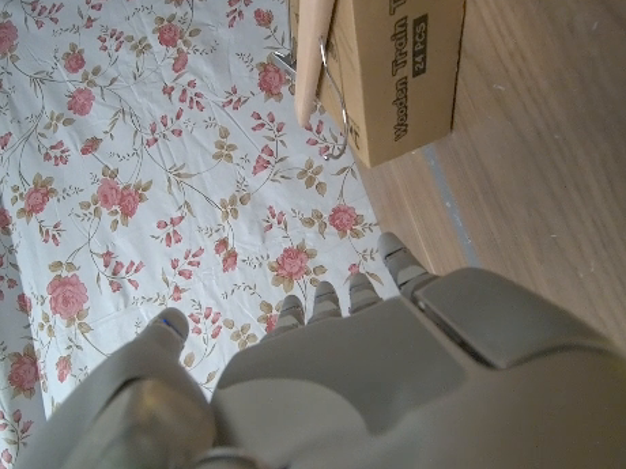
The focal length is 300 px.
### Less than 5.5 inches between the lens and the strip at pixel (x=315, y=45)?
No.

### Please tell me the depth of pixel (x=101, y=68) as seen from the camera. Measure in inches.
24.1

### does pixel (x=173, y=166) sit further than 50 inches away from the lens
No.

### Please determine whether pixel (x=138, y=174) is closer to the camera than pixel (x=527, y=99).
No.

